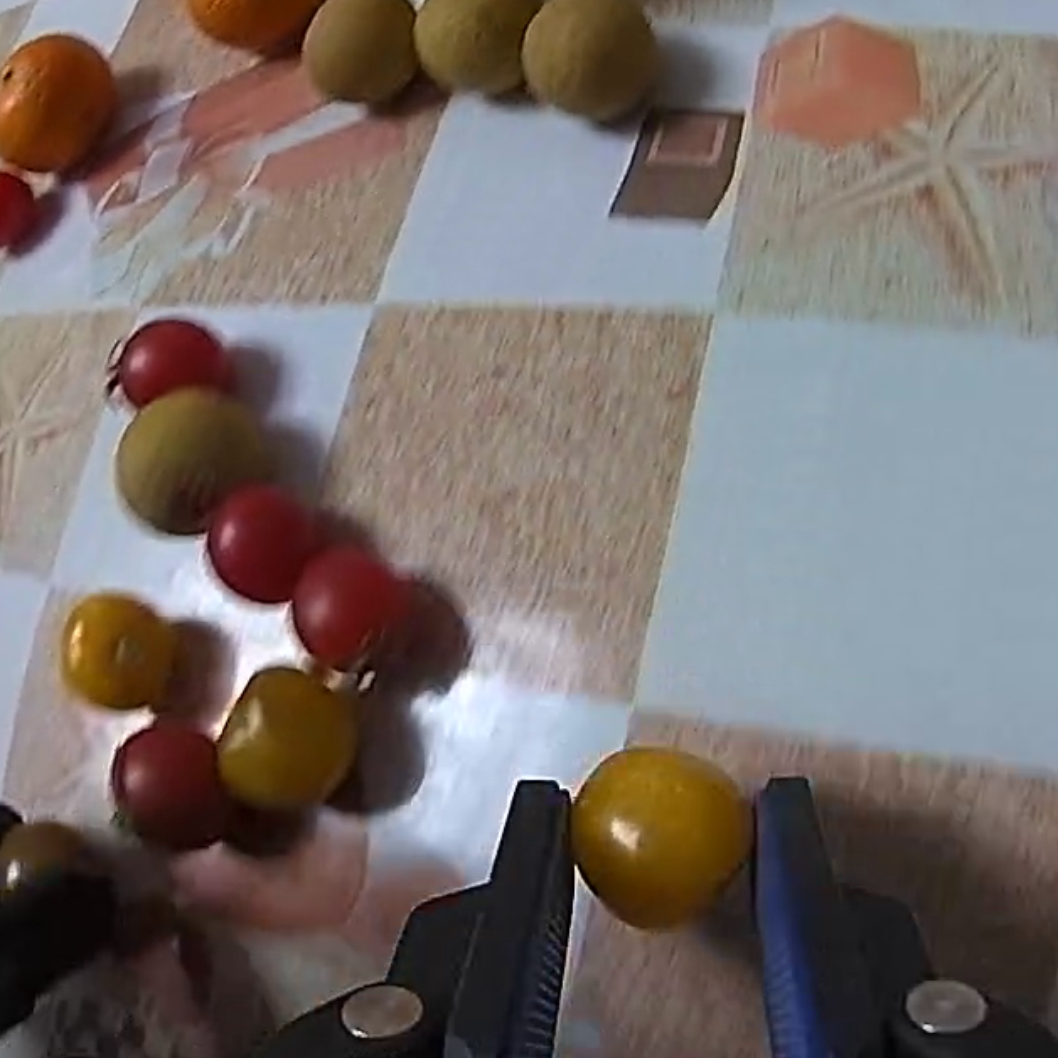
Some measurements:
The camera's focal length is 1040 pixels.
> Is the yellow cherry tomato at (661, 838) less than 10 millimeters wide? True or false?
False
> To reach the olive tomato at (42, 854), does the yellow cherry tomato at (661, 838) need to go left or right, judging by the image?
Left
